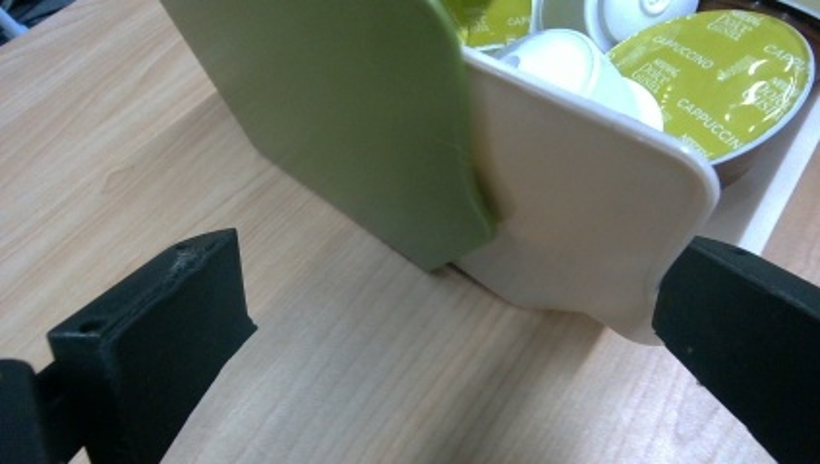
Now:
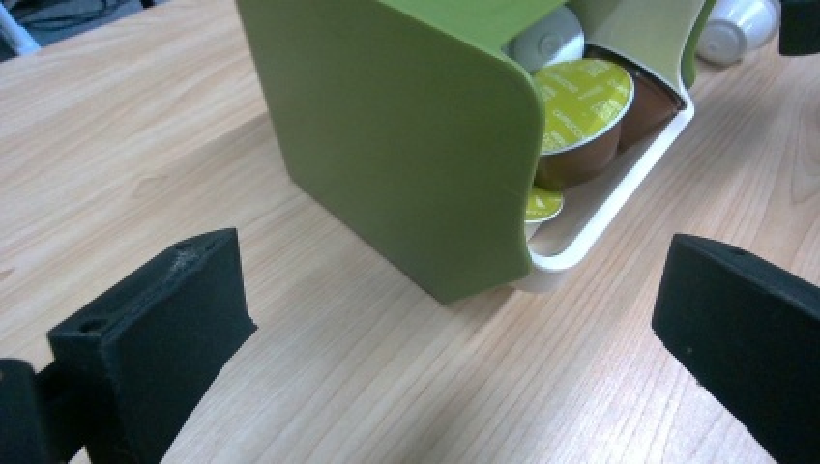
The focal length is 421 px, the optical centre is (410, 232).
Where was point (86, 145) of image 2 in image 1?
[53, 144]
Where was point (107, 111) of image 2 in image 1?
[71, 104]
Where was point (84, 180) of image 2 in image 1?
[55, 181]
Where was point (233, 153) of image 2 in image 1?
[198, 132]
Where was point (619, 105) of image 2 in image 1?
moved
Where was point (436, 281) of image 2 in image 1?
[413, 247]
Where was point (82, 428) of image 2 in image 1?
on the gripper
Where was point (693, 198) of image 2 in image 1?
hidden
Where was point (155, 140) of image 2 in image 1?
[121, 128]
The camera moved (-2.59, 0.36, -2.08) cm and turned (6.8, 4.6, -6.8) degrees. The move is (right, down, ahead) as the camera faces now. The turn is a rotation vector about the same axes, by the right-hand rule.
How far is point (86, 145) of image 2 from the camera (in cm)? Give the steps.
In image 1: (53, 144)
Lens distortion: small
With the camera's turn undone = (53, 144) rotated by (-6.8, -4.6, 6.8) degrees = (12, 145)
Parallax in x = 12 − 86 = -74 px
Pixels from centre = 12 − 410 = -398 px
Depth = (focal length × move right − pixels from centre × move ahead) / parallax = (421 × (-2.59) − (-398) × (-2.08)) / (-74) = (-1090.39 − 827.84) / (-74) = -1918.23 / (-74) = 25.9 cm
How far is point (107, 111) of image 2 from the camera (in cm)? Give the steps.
In image 1: (71, 104)
Lens distortion: small
With the camera's turn undone = (71, 104) rotated by (-6.8, -4.6, 6.8) degrees = (41, 108)
Parallax in x = 41 − 107 = -66 px
Pixels from centre = 41 − 410 = -369 px
Depth = (focal length × move right − pixels from centre × move ahead) / parallax = (421 × (-2.59) − (-369) × (-2.08)) / (-66) = (-1090.39 − 767.52) / (-66) = -1857.91 / (-66) = 28.2 cm
